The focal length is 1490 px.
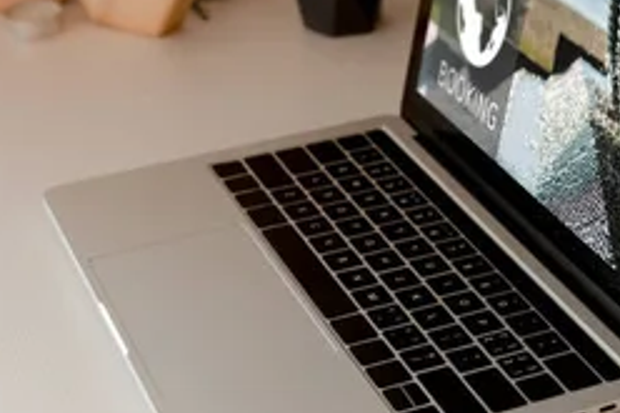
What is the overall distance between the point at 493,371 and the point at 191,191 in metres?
0.26

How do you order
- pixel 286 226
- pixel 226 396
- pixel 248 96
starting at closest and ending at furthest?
pixel 226 396, pixel 286 226, pixel 248 96

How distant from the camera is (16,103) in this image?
1105 mm

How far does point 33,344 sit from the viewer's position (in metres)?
0.85

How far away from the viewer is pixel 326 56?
1188mm

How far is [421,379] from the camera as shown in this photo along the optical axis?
804 millimetres

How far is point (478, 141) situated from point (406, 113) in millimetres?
98

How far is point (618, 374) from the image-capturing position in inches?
32.0

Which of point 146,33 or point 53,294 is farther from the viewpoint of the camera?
point 146,33

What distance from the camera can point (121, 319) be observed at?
848 mm

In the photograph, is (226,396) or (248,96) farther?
(248,96)

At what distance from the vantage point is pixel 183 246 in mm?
917

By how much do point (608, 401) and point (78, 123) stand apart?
0.46 metres

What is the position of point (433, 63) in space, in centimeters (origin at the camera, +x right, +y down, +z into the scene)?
(8, -10, 101)

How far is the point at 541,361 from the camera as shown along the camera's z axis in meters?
0.82

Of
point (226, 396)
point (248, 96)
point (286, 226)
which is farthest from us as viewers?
point (248, 96)

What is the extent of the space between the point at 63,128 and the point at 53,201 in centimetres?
12

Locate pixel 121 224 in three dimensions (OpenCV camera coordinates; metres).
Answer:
(-0.12, 0.01, 0.94)

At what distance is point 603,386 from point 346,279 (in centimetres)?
17

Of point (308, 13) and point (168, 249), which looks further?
point (308, 13)

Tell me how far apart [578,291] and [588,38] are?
0.48 feet

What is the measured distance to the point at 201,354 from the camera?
0.82 m

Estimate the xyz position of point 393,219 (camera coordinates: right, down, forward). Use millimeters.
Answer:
(53, 8, 938)
